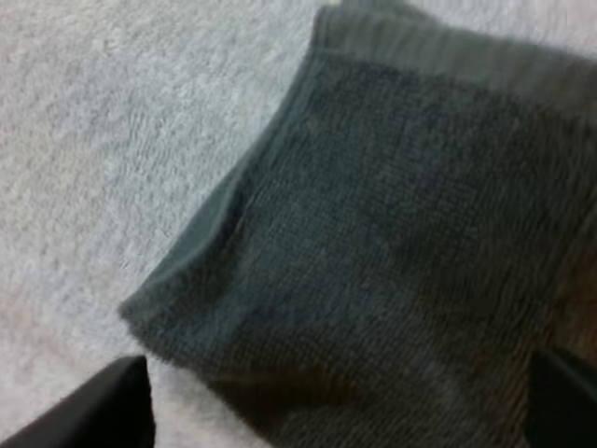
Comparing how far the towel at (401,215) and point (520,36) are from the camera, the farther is point (520,36).
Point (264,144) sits 0.157 m from the camera.
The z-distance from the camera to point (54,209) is 0.231 m.
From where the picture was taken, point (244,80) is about 0.219 m away.
